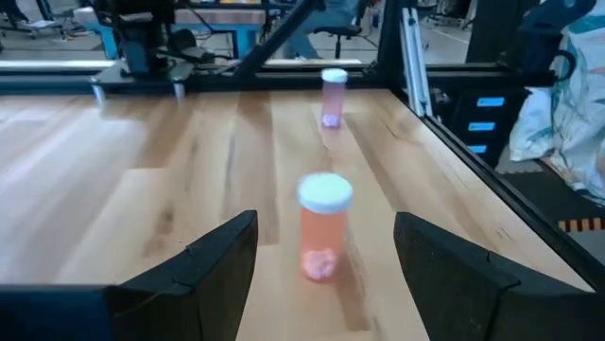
Jaw opening for the pink white-capped medicine bottle at 324,188?
A. 1.1 cm
B. 2.4 cm
B.

